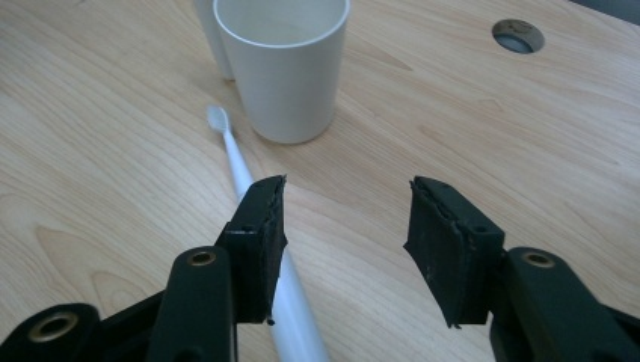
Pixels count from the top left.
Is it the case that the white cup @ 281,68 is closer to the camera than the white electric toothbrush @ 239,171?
Yes
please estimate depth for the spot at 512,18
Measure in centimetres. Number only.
32.9
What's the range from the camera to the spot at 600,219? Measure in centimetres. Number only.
23.0
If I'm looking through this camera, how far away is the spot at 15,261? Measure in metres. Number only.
0.209
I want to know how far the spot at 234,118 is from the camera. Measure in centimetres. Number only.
26.5
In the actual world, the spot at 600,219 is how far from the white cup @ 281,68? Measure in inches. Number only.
9.5
